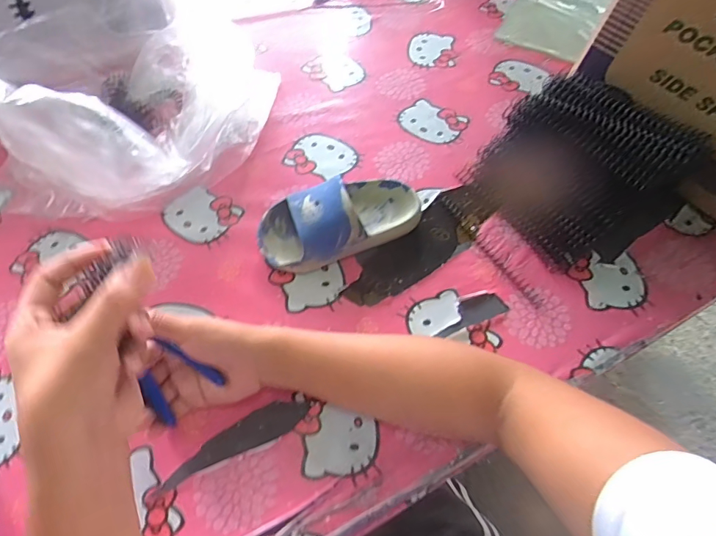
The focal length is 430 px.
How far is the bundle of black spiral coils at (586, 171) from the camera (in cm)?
45.2
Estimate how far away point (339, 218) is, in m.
0.414
